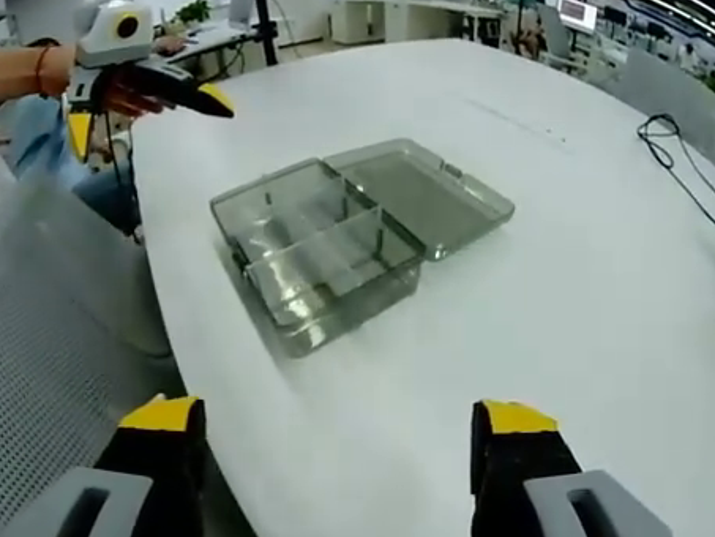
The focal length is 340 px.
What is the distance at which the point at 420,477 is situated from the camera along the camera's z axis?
169mm

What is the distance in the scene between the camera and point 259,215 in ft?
1.004

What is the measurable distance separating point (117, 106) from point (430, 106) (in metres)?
0.472

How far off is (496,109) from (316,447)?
0.587 meters

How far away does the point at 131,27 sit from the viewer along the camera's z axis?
0.201m

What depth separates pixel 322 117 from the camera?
493 millimetres

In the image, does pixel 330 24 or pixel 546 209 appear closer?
pixel 546 209

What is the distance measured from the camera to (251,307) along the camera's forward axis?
0.255 meters

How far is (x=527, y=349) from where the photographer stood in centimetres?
22.1

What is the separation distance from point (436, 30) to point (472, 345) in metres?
4.318

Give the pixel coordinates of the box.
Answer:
[324,250]

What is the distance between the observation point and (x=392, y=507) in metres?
0.157

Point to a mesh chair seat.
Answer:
(24, 345)

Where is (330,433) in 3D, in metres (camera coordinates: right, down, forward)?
(-0.016, 0.103, 0.190)

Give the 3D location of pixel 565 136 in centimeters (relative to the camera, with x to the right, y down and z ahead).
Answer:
(36.0, -22.0, 45.9)

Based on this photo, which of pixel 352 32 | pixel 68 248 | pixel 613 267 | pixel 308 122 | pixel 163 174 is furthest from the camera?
pixel 352 32

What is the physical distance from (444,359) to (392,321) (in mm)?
48

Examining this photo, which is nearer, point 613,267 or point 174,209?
point 613,267

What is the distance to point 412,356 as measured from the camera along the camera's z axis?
224 mm
